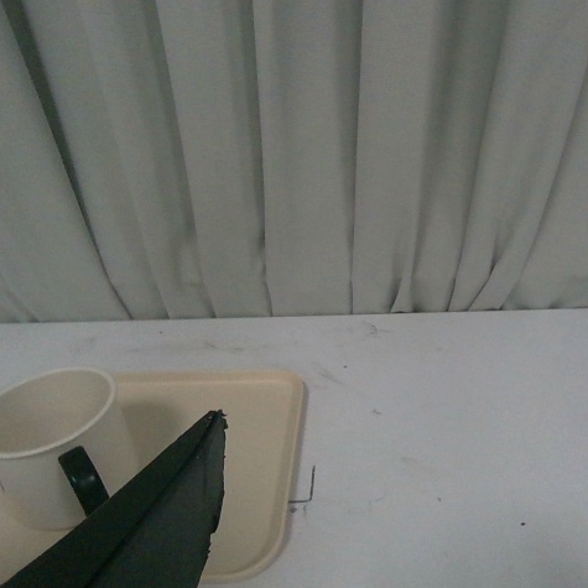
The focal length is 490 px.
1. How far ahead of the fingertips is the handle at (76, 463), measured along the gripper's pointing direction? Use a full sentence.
In the gripper's forward direction, the gap from the tips to the handle at (76, 463) measures 15 centimetres.
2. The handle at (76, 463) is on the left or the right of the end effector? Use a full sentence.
Relative to the gripper, the handle at (76, 463) is on the left.
